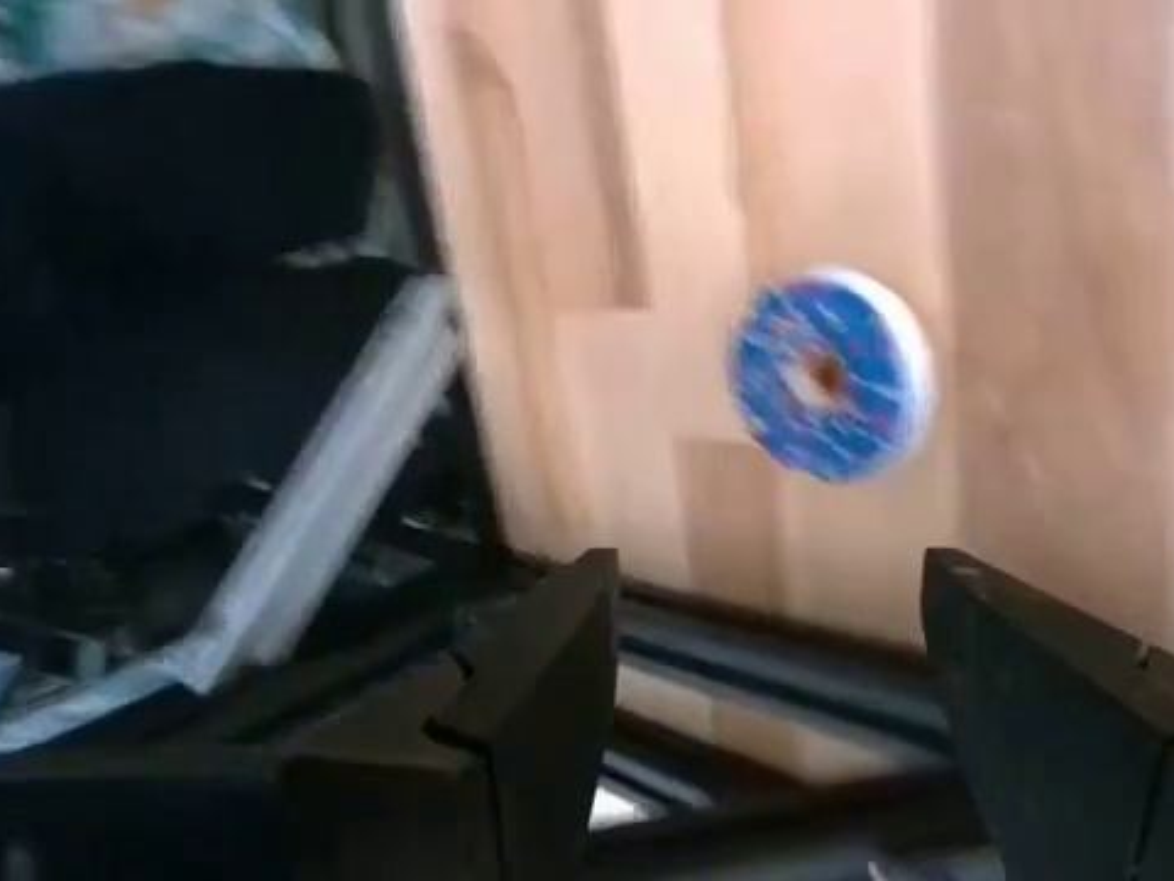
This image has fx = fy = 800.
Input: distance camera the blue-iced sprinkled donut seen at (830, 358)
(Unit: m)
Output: 0.182 m
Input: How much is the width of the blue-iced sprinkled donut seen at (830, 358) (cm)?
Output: 4.6 cm
